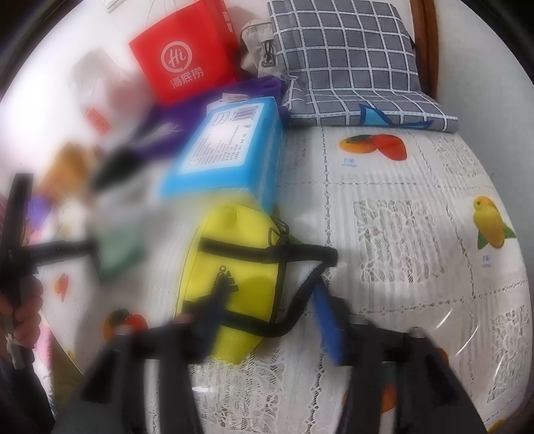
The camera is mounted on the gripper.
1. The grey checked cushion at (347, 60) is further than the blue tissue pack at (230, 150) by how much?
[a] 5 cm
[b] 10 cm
b
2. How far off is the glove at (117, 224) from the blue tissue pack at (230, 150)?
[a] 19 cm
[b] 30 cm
a
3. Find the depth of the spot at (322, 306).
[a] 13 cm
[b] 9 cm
b
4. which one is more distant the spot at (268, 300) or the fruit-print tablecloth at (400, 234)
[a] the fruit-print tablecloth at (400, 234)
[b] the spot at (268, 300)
a
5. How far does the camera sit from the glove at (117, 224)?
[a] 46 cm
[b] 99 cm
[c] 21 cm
c
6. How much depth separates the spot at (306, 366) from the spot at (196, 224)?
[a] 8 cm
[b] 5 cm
a
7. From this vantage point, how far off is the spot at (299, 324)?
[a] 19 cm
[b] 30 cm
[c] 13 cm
c
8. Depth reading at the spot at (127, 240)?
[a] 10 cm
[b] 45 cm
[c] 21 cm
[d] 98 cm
c
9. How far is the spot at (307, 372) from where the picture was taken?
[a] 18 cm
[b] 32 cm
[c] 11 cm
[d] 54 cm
c
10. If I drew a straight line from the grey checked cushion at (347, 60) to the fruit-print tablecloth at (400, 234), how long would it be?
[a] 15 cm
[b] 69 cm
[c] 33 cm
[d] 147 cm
c
